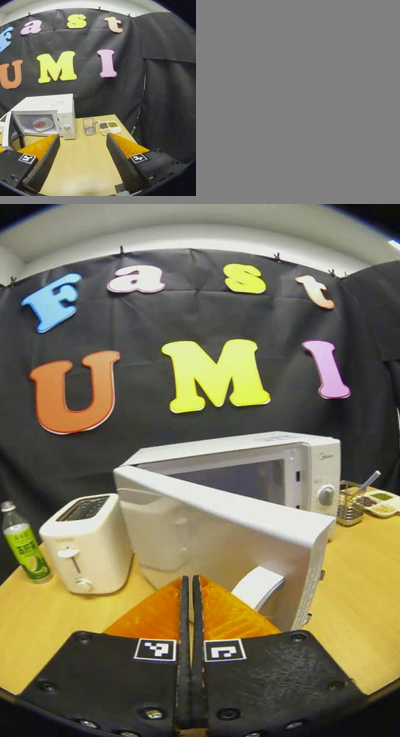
> What's the range from the camera to the microwave at pixel [55, 108]? Roughly is fine.
48 cm
> How far from the camera would you say the point at [111, 47] is? Roughly is fine.
79 cm
> So how far is the microwave at pixel [55, 108] from the point at [42, 92]? Roughly is fine.
41 cm
> Depth to the food plate at pixel [43, 124], please. Roughly is fine.
59 cm
